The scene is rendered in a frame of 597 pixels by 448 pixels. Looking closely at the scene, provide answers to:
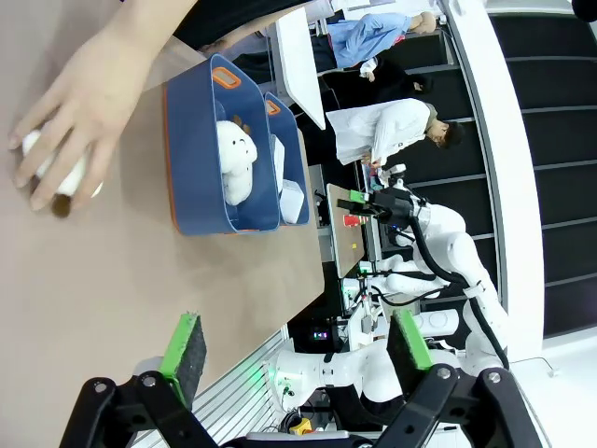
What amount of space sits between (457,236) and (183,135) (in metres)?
0.629

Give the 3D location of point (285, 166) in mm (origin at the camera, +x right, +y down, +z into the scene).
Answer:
(-30, -152, 813)

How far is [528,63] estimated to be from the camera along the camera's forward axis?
351.8 centimetres

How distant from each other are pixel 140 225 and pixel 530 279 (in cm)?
469.4

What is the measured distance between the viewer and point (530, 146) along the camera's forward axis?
364.8cm

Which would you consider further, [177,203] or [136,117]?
[177,203]

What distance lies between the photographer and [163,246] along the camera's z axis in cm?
44.6

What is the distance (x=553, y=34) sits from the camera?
3260mm

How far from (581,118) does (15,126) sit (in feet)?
17.511

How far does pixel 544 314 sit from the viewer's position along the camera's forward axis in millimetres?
3652

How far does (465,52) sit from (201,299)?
4.998 m

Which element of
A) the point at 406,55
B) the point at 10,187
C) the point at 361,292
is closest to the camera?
the point at 10,187

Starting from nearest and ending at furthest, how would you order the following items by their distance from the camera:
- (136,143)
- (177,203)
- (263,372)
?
1. (136,143)
2. (177,203)
3. (263,372)

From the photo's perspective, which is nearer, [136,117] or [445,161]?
[136,117]

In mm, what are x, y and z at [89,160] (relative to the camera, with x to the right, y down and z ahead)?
(-203, -67, 281)

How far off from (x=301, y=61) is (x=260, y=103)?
1146 mm

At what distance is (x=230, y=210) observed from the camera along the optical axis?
24.45 inches

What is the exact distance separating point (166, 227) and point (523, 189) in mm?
4575

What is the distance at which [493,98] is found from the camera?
3.828 metres

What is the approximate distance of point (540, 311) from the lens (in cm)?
363.3

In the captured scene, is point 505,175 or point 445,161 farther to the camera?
point 445,161

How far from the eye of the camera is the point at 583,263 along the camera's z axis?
133.97 inches

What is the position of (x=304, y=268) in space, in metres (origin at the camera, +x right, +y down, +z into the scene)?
(0.019, 0.118, 1.015)
